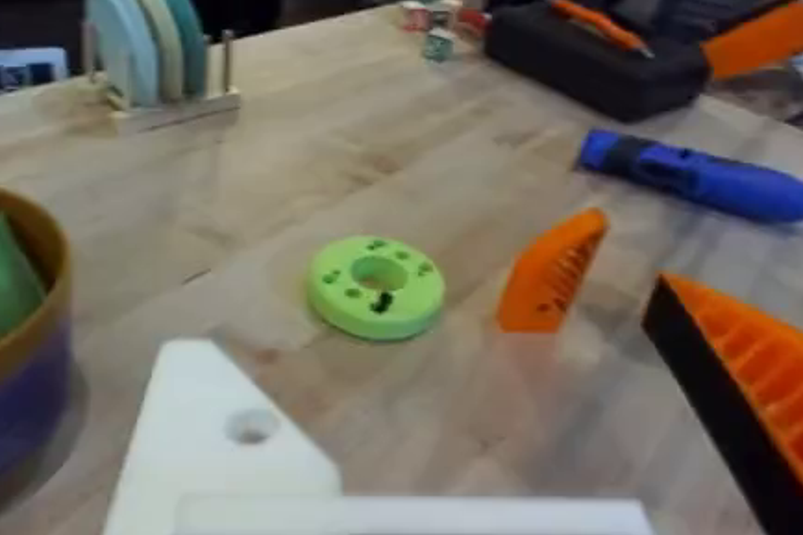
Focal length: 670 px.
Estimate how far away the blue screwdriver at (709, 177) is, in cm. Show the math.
Actual size ~ 4.0 cm
Edges: (703, 203), (714, 159)
Size in the image = sqrt((714 - 703)**2 + (203 - 159)**2) = 45 px
Depth = focal length * actual size / size in the image = 670 * 4.0 / 45 = 59.6 cm
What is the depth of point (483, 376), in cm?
40.2
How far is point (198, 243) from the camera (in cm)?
47.1
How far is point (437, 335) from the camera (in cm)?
42.5
